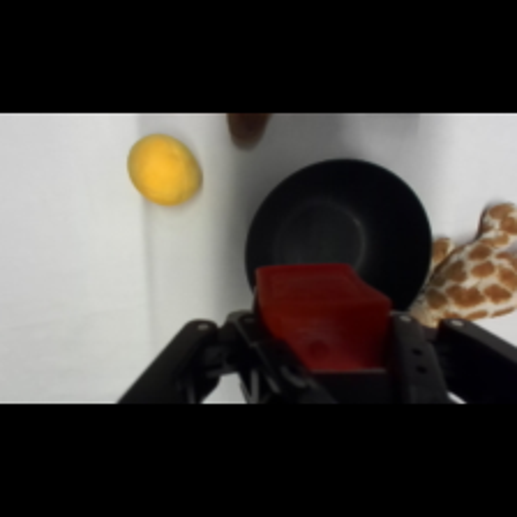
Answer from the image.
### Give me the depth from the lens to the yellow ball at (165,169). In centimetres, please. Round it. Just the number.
25

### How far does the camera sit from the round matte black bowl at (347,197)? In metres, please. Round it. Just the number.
0.30

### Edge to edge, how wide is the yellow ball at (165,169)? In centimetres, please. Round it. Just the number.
6

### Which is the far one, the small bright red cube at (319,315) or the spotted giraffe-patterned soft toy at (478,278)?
spotted giraffe-patterned soft toy

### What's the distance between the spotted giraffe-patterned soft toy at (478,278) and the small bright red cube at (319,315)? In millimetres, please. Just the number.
261

